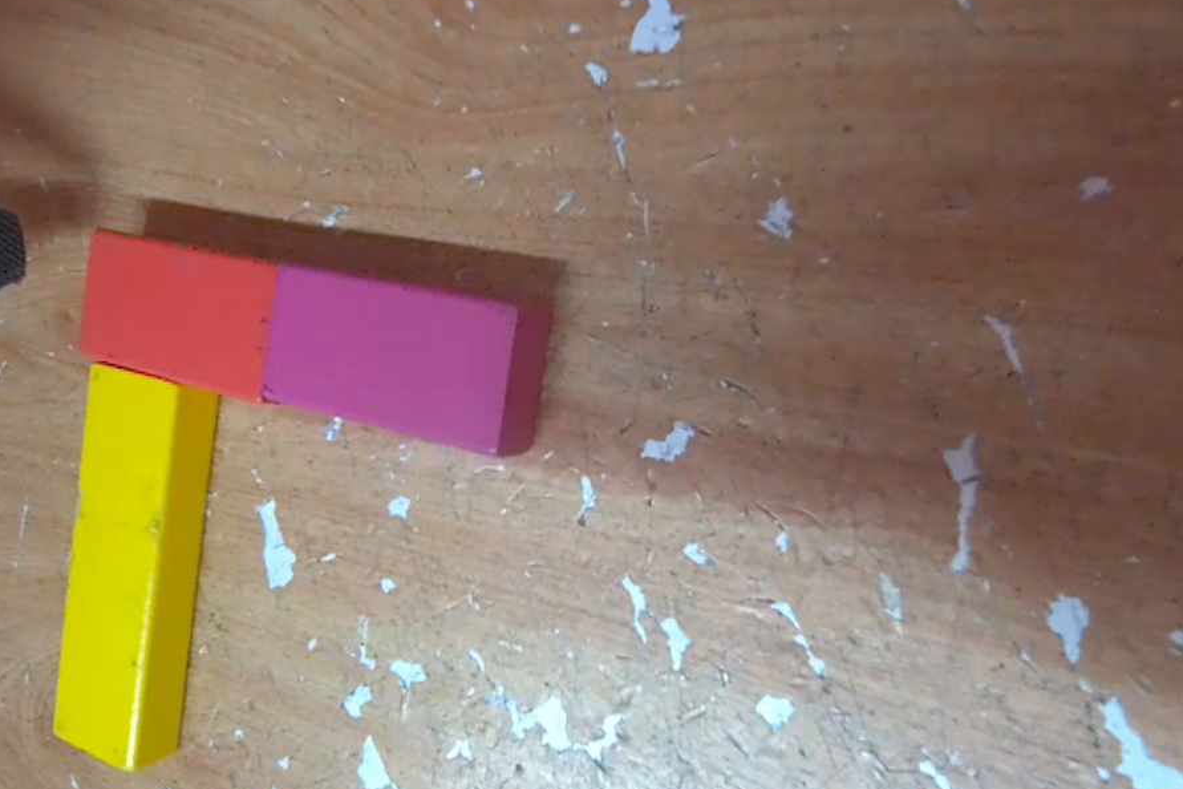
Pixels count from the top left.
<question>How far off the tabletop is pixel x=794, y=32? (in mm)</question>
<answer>Pixel x=794, y=32 is 0 mm above the tabletop.</answer>
